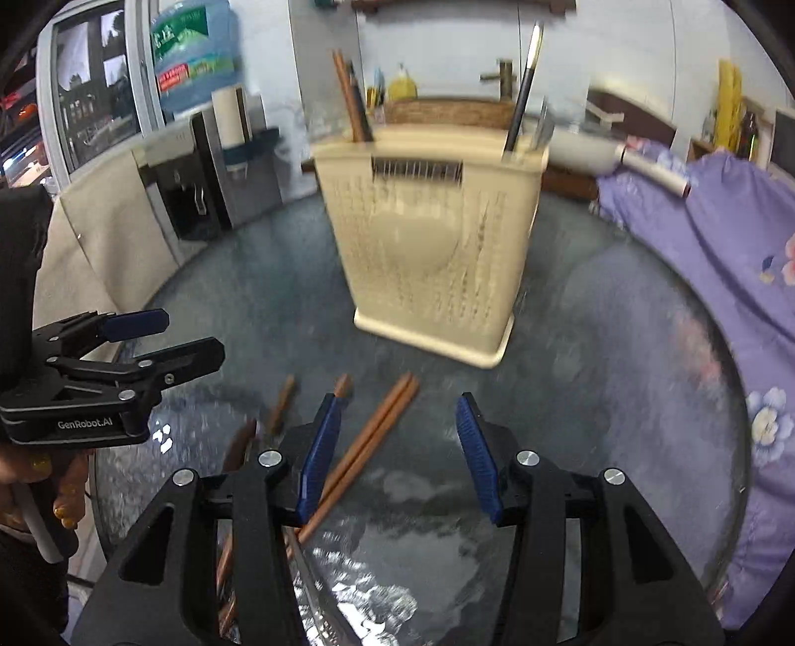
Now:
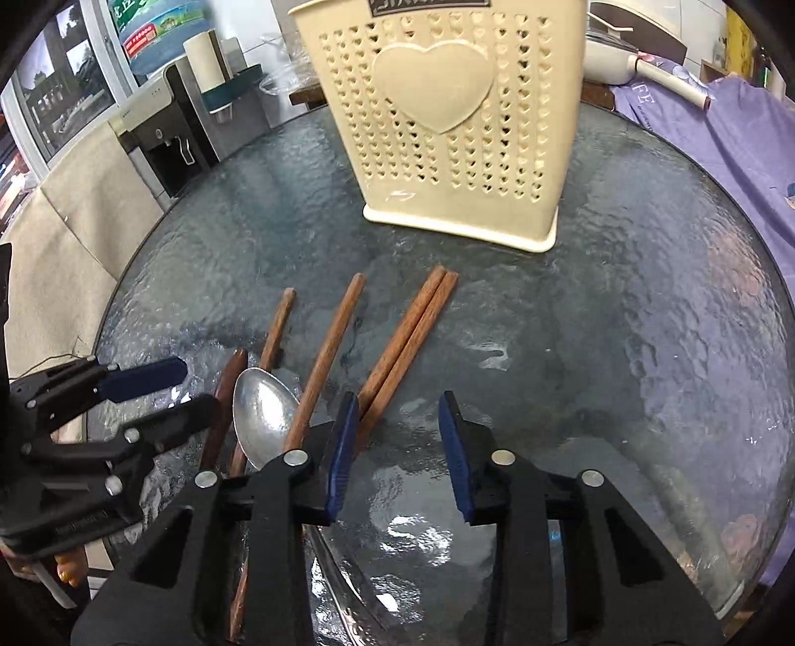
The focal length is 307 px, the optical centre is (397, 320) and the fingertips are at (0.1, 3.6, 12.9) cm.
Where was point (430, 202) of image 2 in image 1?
[405, 320]
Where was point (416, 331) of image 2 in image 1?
[385, 422]
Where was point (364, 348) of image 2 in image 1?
[345, 431]
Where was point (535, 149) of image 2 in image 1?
[487, 292]
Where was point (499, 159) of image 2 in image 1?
[459, 297]
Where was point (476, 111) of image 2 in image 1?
[444, 260]
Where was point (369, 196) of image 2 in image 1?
[359, 305]
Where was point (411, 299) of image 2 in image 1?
[383, 397]
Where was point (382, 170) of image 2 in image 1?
[371, 289]
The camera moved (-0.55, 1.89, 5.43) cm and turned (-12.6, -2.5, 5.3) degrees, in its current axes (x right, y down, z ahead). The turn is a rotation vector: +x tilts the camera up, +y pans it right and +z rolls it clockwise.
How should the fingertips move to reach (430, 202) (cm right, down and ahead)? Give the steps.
Match in image 1: (405, 320)
Lens distortion: too large to triangulate
Estimated depth ≈ 17.8 cm
Right of the camera ≈ 2.0 cm
Down from the camera ≈ -7.2 cm
Offset = (right, down, depth) - fingertips = (2.0, -7.2, 17.8) - (0.1, 3.6, 12.9) = (1.9, -10.8, 4.9) cm
Would the fingertips close on that exact spot? no
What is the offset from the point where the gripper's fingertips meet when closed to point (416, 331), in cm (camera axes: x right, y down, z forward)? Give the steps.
Match in image 1: (385, 422)
Lens distortion: too large to triangulate
Estimated depth ≈ 14.7 cm
Right of the camera = (x - centre x) * depth / focal length = (416 - 397) * 14.7 / 307 = 0.9 cm
Down from the camera = (y - centre y) * depth / focal length = (331 - 320) * 14.7 / 307 = 0.5 cm
Offset = (right, down, depth) - fingertips = (0.9, 0.5, 14.7) - (0.1, 3.6, 12.9) = (0.8, -3.1, 1.8) cm
Would the fingertips close on that exact spot? no
